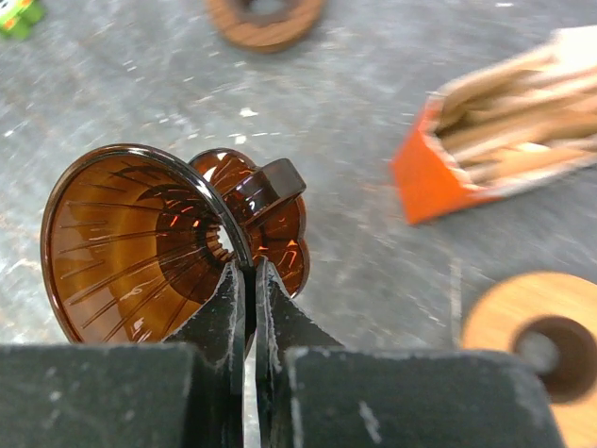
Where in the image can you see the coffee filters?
<519, 119>
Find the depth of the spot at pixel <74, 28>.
0.367 m
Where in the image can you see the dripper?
<142, 248>
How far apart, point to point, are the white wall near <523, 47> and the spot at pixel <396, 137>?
No white wall in view
